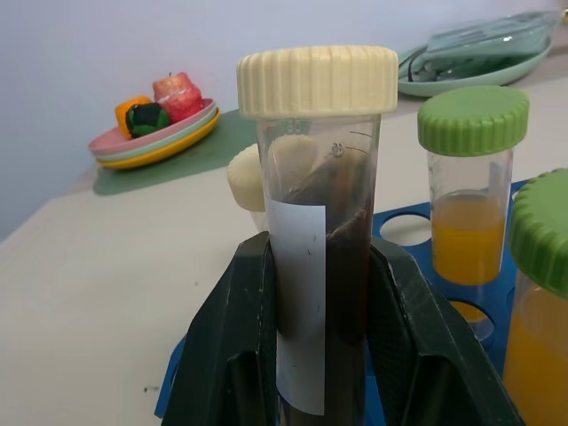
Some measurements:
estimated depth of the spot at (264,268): 2.9 in
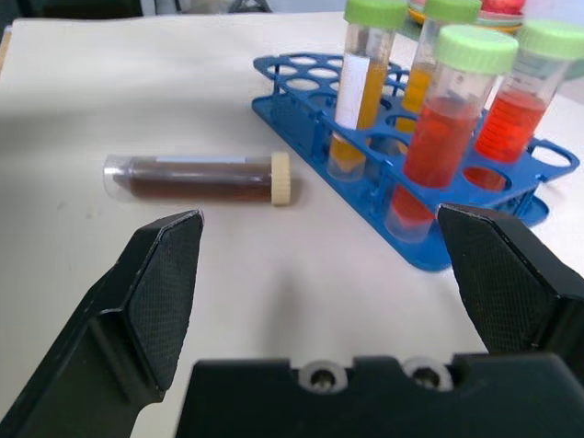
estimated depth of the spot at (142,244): 2.9 in
